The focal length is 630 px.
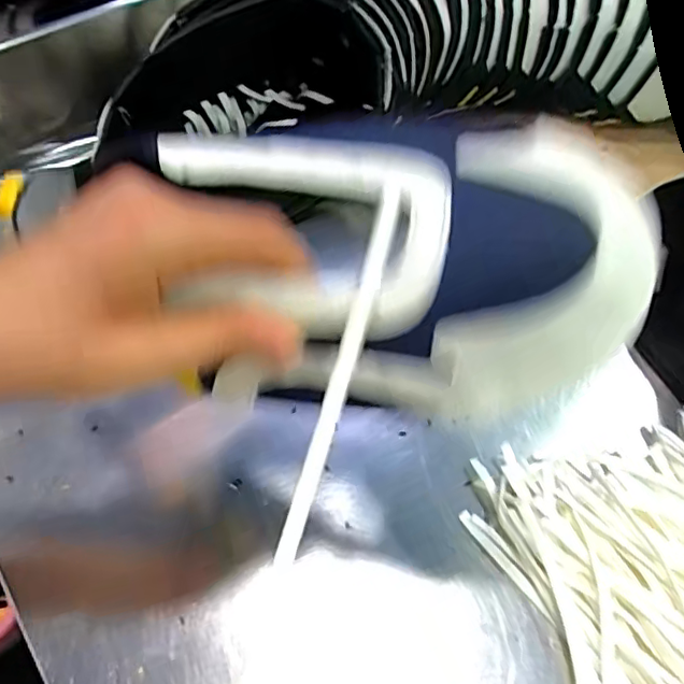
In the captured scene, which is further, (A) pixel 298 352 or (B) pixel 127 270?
(A) pixel 298 352

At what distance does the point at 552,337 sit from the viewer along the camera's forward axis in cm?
20.4

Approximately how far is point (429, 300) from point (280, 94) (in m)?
0.367

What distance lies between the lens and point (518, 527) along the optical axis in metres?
0.350

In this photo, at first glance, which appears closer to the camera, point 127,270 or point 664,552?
point 127,270

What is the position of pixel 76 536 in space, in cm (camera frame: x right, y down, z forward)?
(-16.6, 12.2, 39.2)

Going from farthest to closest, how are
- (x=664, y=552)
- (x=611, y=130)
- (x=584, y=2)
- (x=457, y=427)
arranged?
(x=611, y=130) > (x=584, y=2) > (x=457, y=427) > (x=664, y=552)

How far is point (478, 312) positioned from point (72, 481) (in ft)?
0.986

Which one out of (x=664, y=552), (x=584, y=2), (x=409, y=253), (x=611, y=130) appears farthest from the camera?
(x=611, y=130)

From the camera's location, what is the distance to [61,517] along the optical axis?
0.392 meters

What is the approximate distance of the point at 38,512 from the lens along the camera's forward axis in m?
0.391

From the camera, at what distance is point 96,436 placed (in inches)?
15.54

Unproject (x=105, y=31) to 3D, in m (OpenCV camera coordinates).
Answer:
(-0.189, -0.248, 0.500)

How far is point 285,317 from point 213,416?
19.2cm

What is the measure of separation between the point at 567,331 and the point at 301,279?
9.0 centimetres

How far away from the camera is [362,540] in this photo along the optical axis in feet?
1.175

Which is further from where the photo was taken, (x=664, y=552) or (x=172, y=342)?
(x=664, y=552)

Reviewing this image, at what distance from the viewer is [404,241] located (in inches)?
8.50

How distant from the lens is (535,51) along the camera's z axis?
513mm

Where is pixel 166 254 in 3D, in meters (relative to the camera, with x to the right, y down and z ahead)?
(-0.055, -0.028, 0.196)

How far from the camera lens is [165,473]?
1.298ft

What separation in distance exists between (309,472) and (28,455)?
26.0cm
